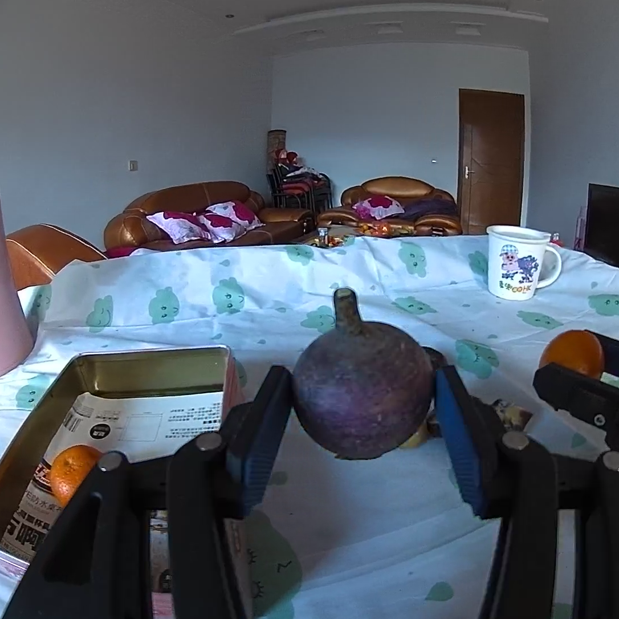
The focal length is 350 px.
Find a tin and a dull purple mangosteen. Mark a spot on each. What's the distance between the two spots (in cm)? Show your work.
Tin: at (156, 369), depth ≈ 24.7 cm
Dull purple mangosteen: at (364, 398), depth ≈ 9.8 cm
Gap in the image plane ≈ 17.4 cm
Depth gap = 24.7 − 9.8 = 14.9 cm
Straight-line distance = √(gap in the image plane² + depth gap²) = √(17.4² + 14.9²) = 22.9 cm
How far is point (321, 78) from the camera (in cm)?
419.9
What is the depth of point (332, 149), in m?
4.454
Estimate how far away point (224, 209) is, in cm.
299.5
